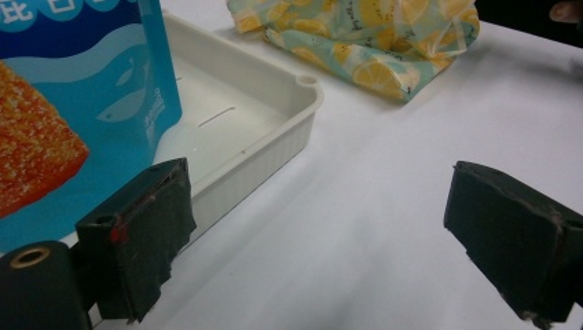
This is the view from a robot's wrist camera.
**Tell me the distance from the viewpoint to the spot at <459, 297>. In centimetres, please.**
About 14.7 cm.

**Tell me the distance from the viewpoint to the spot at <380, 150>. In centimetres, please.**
About 21.9 cm.

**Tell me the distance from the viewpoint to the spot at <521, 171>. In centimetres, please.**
About 21.7 cm.

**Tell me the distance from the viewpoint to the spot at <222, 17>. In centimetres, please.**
About 37.1 cm.

